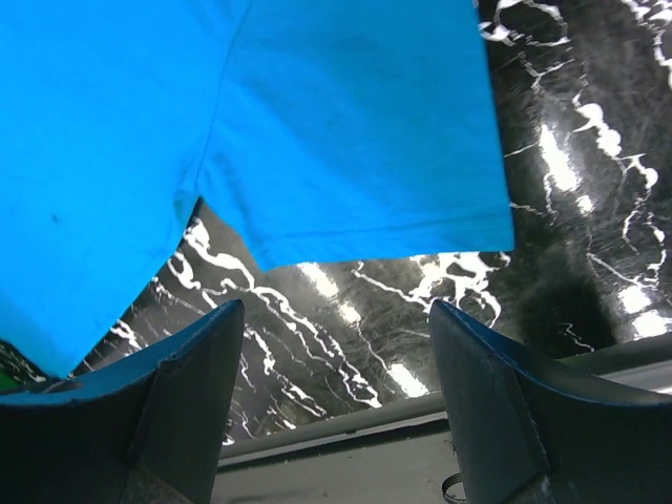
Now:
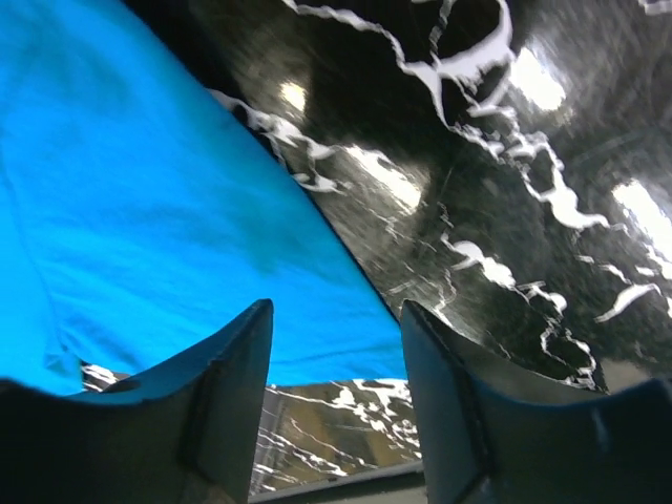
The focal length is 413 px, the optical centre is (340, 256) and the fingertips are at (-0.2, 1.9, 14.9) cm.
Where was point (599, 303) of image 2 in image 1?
out of view
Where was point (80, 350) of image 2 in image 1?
[208, 190]
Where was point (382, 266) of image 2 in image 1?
[516, 123]
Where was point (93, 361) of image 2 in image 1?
[215, 206]
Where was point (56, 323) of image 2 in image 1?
[203, 156]
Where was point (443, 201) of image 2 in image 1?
[588, 61]
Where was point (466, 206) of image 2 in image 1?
[603, 66]
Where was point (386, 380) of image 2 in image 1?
[470, 264]
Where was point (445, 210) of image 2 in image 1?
[587, 70]
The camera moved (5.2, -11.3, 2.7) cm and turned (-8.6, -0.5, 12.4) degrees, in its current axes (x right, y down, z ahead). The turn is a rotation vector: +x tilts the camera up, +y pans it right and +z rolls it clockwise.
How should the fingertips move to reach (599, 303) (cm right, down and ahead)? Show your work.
In image 1: out of view, so can't triangulate
Depth by eye ≈ 15.2 cm
Right of the camera ≈ 9.7 cm
Down from the camera ≈ 1.8 cm
From the fingertips = (right, down, depth) - fingertips = (9.7, 1.8, 15.2) - (-0.2, 1.9, 14.9) = (9.9, -0.1, 0.3) cm
Would the fingertips close on that exact spot? no
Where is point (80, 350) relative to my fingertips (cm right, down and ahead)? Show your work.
In image 1: (208, 190)
Lens distortion: small
With the camera's turn undone = (208, 190) rotated by (8.6, 0.5, -12.4) degrees = (190, 156)
Disparity in y = 156 - 350 = -194 px
Pixels from centre = 156 - 256 = -100 px
Depth = (focal length * move down - pixels from centre * move ahead) / disparity = (413 * (-11.3) - (-100) * 2.7) / (-194) = (-4666.9 - (-270)) / (-194) = -4396.9 / (-194) = 22.7 cm
Right of the camera ≈ -14.5 cm
Down from the camera ≈ 5.2 cm
From the fingertips = (right, down, depth) - fingertips = (-14.5, 5.2, 22.7) - (-0.2, 1.9, 14.9) = (-14.3, 3.3, 7.8) cm
Would the fingertips close on that exact spot? no
